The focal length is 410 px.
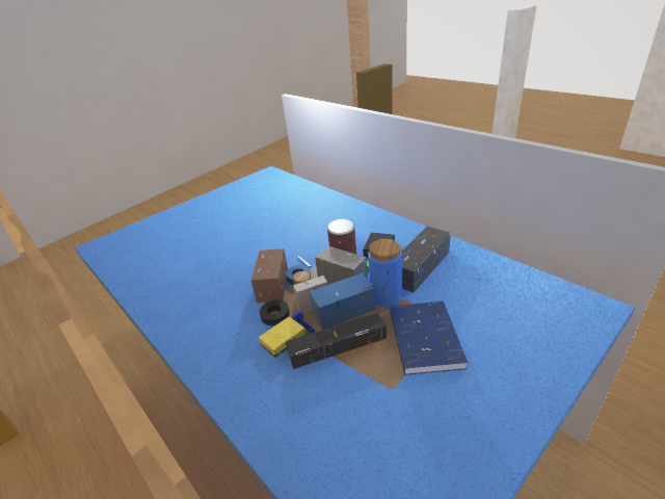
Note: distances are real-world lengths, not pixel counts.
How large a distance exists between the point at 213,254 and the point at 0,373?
1.381 meters

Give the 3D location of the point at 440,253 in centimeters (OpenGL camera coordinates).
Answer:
(28.2, -1.0, -108.2)

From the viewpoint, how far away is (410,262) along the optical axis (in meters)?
1.009

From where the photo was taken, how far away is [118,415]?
300mm

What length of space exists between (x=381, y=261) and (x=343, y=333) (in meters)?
0.176

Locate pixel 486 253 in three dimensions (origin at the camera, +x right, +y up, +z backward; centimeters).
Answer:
(41.9, -1.0, -112.2)

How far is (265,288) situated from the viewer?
1009 mm

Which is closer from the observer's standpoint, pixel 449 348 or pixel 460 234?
pixel 449 348

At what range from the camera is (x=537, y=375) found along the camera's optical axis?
78.7 centimetres

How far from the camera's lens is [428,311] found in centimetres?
92.9

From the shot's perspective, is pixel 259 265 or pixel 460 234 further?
pixel 460 234

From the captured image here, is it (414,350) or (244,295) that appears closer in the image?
(414,350)

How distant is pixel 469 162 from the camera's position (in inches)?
46.91

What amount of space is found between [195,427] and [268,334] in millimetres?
860

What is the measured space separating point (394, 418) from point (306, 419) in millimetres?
160

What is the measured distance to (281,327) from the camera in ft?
3.020

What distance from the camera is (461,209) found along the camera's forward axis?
1285 mm
